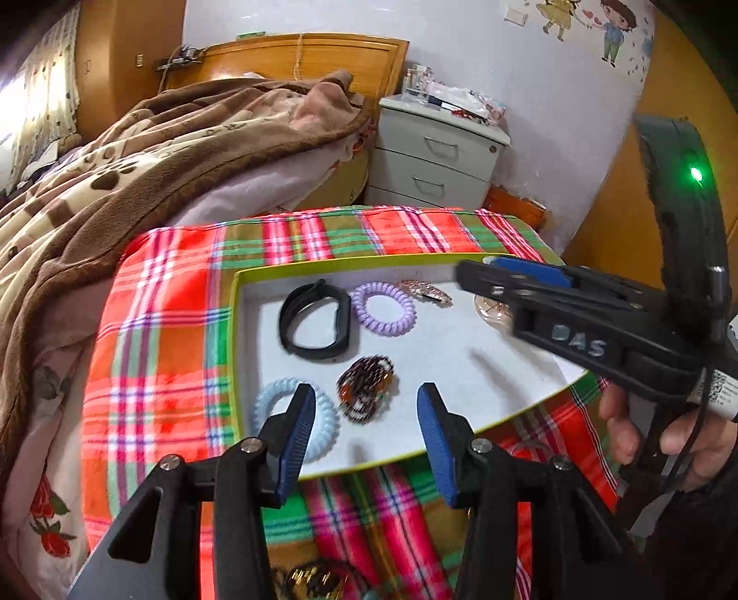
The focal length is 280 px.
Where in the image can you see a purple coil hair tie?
(384, 308)

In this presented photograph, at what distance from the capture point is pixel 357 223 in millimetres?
307

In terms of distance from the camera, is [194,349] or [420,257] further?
[420,257]

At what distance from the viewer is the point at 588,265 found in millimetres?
998

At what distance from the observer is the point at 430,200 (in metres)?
0.85

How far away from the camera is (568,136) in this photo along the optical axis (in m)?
0.82

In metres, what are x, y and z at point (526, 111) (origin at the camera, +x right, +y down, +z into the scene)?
(0.693, -0.882, 0.825)

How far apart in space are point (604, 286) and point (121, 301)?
1.244 feet

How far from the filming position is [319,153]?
1.788 ft

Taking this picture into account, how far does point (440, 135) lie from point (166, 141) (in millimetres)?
808

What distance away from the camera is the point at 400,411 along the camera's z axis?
18.1cm

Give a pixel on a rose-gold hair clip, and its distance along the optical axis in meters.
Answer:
[427,293], 0.250 meters

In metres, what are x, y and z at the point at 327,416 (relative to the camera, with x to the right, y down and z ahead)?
(-0.023, 0.061, 0.166)

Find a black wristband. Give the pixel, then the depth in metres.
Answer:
(316, 321), 0.217 metres

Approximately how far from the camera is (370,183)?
86.3 centimetres

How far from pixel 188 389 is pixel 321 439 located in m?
0.10

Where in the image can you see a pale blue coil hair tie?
(277,406)

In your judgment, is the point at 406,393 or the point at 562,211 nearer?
the point at 406,393

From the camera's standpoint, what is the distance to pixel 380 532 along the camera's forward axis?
5.12 inches

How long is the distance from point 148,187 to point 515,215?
1.20 metres

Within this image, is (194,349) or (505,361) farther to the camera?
(505,361)
